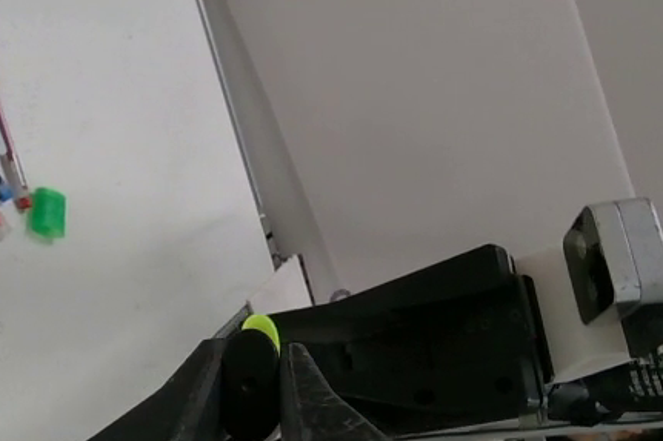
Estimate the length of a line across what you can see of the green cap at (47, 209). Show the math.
Actual size ≈ 3.6 cm
Endpoints: (47, 188), (47, 238)
Apparent size = 238 − 188 = 50 px
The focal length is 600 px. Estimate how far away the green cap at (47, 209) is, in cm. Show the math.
Depth = focal length × actual size ÷ apparent size = 600 × 3.6 ÷ 50 = 43.2 cm
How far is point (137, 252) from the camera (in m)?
0.54
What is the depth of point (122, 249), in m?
0.52
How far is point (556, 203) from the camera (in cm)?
80.1
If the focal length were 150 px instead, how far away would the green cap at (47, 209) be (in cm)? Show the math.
Depth = focal length × actual size ÷ apparent size = 150 × 3.6 ÷ 50 = 10.8 cm
